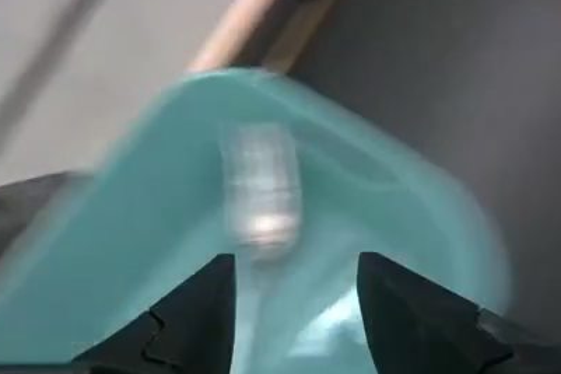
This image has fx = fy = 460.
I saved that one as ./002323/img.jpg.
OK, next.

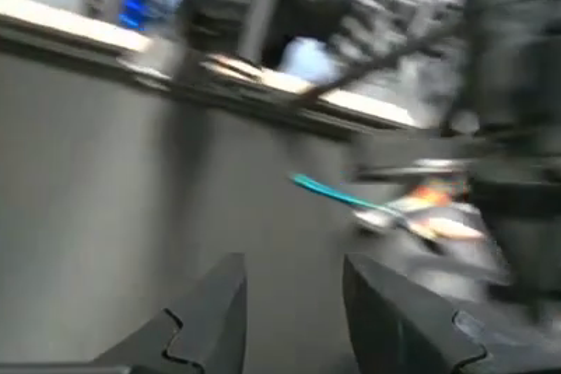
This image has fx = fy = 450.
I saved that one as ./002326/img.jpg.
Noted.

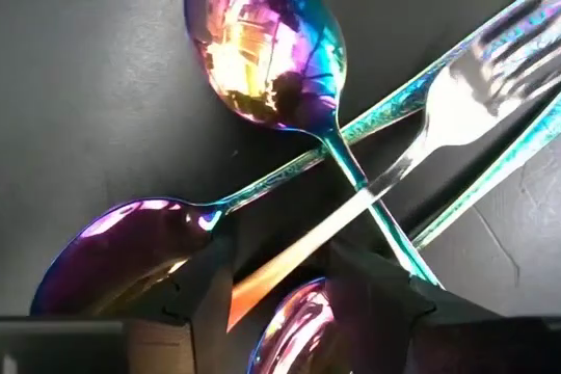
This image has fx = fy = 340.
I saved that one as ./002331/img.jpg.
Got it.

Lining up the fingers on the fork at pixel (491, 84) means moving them 6 cm right and 5 cm up.
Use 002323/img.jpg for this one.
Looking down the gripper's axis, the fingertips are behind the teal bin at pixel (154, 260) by 11 cm.
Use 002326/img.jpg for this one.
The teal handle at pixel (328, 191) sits 41 cm from the gripper's fingertips.
